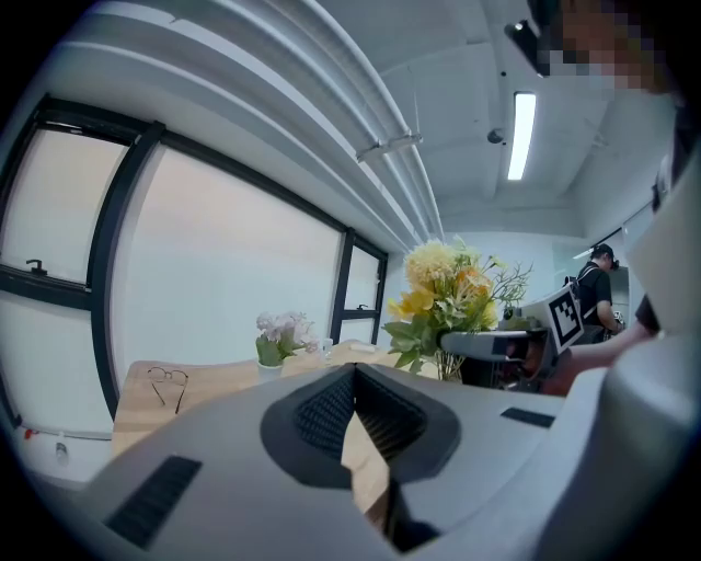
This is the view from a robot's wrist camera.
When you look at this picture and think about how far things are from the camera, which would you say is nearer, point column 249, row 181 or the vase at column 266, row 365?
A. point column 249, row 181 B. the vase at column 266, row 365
B
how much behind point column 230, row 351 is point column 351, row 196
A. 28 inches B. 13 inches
B
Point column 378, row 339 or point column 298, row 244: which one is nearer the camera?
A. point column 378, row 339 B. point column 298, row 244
B
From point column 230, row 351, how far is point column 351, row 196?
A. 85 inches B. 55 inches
B
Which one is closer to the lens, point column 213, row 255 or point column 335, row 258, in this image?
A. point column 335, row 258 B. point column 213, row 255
B
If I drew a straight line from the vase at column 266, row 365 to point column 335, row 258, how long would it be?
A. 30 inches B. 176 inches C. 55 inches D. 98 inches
C
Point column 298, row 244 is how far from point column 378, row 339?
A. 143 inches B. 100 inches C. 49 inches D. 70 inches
D
